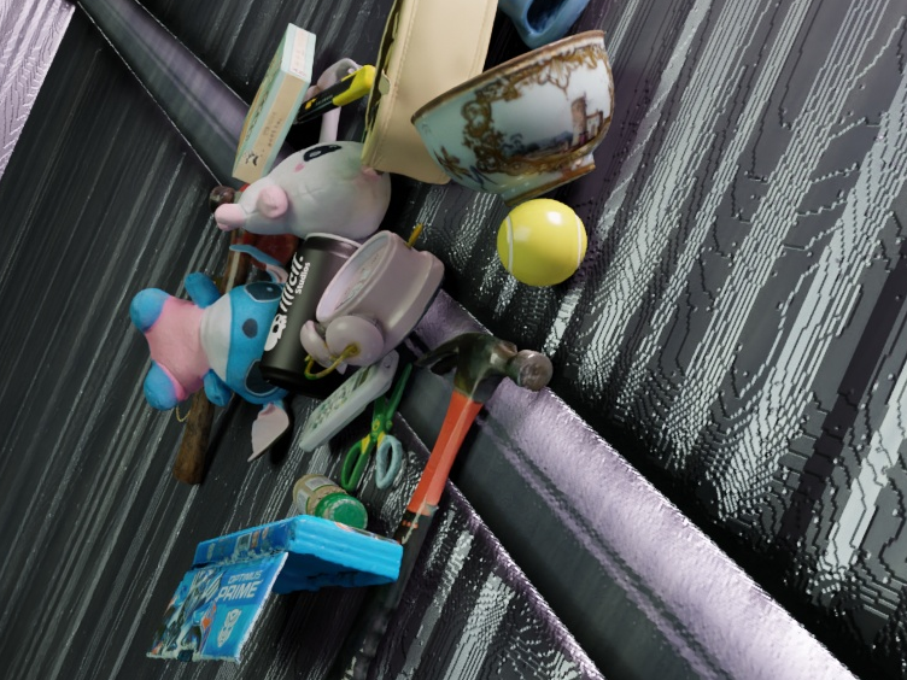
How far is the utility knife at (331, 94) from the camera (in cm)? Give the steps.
Edges: (294, 123), (374, 74)
True size across the view ≈ 10.4 cm
Size in pixels = √((374 - 294)² + (123 - 74)²) = 94 px
Focal length ≈ 1110 px
Distance from the camera = focal length × true size / size in pixels = 1110 × 10.4 / 94 = 122.8 cm
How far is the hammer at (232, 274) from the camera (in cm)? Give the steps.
Edges: (233, 189), (193, 486)
True size across the view ≈ 33.0 cm
Size in pixels = √((233 - 193)² + (486 - 189)²) = 300 px
Distance from the camera = focal length × true size / size in pixels = 1110 × 33.0 / 300 = 122.1 cm
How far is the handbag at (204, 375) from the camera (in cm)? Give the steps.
Edges: (193, 273), (207, 411)
True size across the view ≈ 16.9 cm
Size in pixels = √((207 - 193)² + (411 - 273)²) = 139 px
Distance from the camera = focal length × true size / size in pixels = 1110 × 16.9 / 139 = 135.0 cm
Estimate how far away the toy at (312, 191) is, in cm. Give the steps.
Edges: (217, 206), (383, 217)
True size across the view ≈ 16.6 cm
Size in pixels = √((383 - 217)² + (217 - 206)²) = 166 px
Distance from the camera = focal length × true size / size in pixels = 1110 × 16.6 / 166 = 111.0 cm
